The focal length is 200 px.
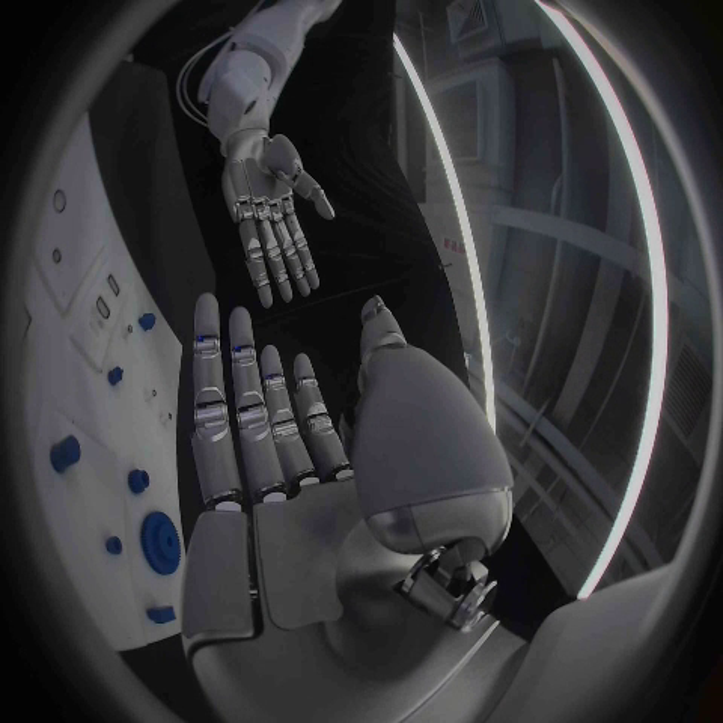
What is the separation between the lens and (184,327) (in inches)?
13.50

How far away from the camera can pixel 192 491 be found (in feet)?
0.77

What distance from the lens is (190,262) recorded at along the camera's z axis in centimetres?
40.6

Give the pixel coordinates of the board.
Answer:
(68, 378)
